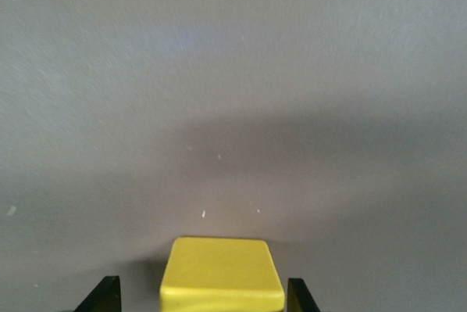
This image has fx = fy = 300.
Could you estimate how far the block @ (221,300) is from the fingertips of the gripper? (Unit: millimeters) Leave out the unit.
46

